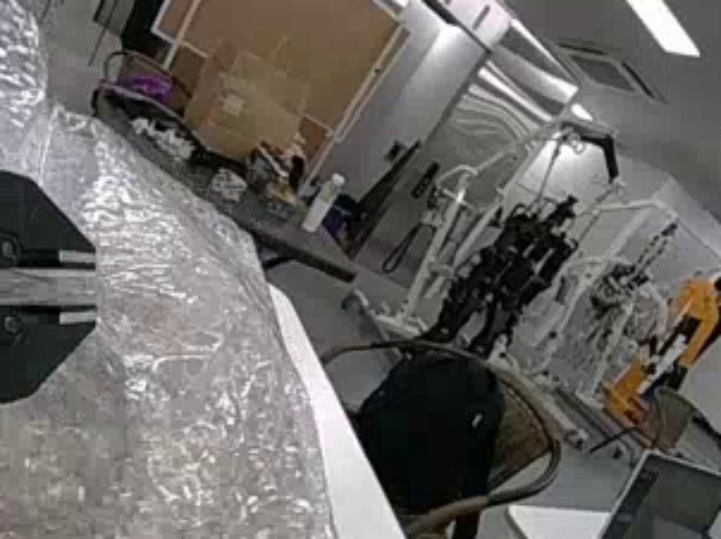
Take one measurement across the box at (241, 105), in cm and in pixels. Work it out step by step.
Real size ≈ 37.7 cm
Opposite edges: (197, 86), (298, 131)
Size in the image = sqrt((298 - 197)^2 + (131 - 86)^2) = 111 px
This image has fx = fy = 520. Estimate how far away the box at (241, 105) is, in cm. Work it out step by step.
Distance = focal length * real size / size in the image = 520 * 37.7 / 111 = 176.6 cm
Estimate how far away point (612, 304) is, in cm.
349.9
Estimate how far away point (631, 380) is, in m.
5.532
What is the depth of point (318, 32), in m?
3.248
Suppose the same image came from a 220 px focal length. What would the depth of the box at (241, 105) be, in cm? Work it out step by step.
Distance = focal length * real size / size in the image = 220 * 37.7 / 111 = 74.7 cm
